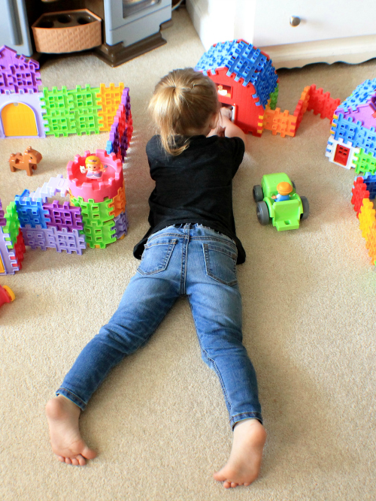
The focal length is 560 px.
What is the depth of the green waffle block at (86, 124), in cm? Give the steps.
Endpoints: (87, 112), (87, 134)
Real size: about 7.7 cm
Size in pixels = 134 - 112 = 22 px
Depth = focal length * real size / size in pixels = 560 * 7.7 / 22 = 196.0 cm
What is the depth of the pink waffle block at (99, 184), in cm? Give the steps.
Endpoints: (67, 175), (123, 175)
Real size: about 15.4 cm
Size in pixels = 123 - 67 = 56 px
Depth = focal length * real size / size in pixels = 560 * 15.4 / 56 = 154.0 cm
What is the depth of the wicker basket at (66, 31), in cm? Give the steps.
Endpoints: (33, 35), (101, 28)
Real size: about 27.5 cm
Size in pixels = sqrt((101 - 33)^2 + (35 - 28)^2) = 68 px
Depth = focal length * real size / size in pixels = 560 * 27.5 / 68 = 226.5 cm
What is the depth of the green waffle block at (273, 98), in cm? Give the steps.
Endpoints: (278, 83), (273, 109)
Real size: about 9.7 cm
Size in pixels = sqrt((278 - 273)^2 + (109 - 83)^2) = 26 px
Depth = focal length * real size / size in pixels = 560 * 9.7 / 26 = 208.9 cm
